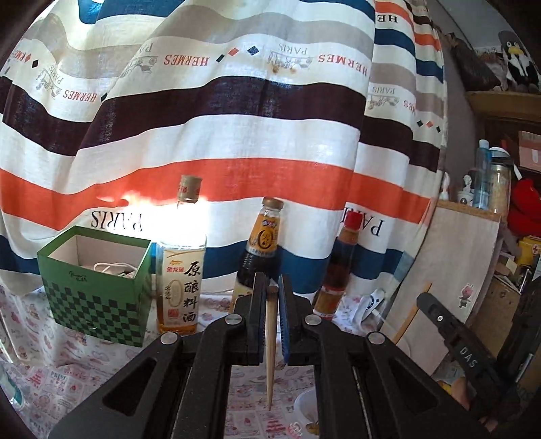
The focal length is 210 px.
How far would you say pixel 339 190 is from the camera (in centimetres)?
28.5

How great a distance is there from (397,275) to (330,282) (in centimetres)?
16.8

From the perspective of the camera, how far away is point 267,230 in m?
0.314

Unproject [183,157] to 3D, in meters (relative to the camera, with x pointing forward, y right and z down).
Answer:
(0.266, -0.122, -0.097)

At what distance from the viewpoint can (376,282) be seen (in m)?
0.422

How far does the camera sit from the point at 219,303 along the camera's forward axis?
0.398m

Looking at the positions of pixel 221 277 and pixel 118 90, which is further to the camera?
pixel 221 277

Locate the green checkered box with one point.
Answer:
[96,287]

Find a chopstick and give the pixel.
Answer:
(271, 338)

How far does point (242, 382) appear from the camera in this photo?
0.341 metres

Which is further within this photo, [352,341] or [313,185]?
[313,185]

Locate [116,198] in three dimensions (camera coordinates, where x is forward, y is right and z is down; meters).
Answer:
(0.276, -0.254, -0.045)

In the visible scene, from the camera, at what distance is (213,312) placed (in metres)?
0.376

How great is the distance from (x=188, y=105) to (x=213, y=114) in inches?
2.13

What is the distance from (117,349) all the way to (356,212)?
1.664 ft

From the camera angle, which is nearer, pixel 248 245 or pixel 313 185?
pixel 313 185

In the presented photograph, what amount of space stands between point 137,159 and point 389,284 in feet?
1.858

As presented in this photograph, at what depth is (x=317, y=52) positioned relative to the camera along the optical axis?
23.9 centimetres

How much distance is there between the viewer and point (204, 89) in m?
0.249
